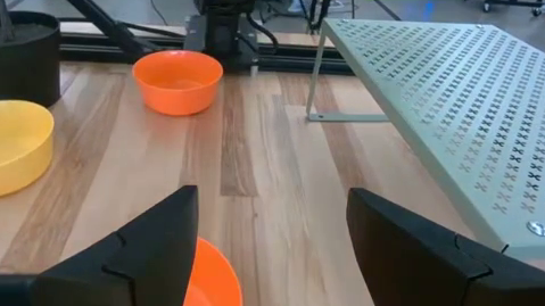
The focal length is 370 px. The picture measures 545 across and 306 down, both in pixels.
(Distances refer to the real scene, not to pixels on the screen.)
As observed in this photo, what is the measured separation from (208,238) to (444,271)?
0.914 feet

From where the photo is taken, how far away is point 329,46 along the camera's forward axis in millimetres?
655

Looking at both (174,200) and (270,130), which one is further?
(270,130)

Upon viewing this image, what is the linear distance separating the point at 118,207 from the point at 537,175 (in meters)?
0.32

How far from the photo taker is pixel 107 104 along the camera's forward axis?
1.552 feet

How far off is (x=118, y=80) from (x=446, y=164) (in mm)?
460

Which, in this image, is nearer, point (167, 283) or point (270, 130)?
point (167, 283)

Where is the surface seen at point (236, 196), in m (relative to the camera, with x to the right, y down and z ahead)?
(-0.038, 0.043, 0.371)

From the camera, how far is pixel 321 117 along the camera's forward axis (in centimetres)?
50.0

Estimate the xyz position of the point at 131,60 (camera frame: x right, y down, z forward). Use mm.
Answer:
(-227, -148, 568)

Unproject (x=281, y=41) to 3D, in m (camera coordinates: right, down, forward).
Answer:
(0.016, -0.211, 0.694)

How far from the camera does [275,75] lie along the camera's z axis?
0.58m

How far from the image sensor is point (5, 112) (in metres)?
0.37

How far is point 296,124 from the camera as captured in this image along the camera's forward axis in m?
0.48

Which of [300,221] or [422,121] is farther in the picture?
[300,221]

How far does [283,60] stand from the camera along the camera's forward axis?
0.60 metres

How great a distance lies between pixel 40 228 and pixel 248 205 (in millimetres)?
189

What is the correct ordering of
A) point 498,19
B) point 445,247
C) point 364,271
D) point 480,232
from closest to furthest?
point 445,247 < point 364,271 < point 480,232 < point 498,19

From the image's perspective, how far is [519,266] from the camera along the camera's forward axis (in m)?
0.07

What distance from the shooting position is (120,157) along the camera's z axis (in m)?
0.39

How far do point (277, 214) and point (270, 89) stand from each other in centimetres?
24.5

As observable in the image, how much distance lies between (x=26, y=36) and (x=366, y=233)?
490mm

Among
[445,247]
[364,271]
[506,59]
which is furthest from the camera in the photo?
[506,59]
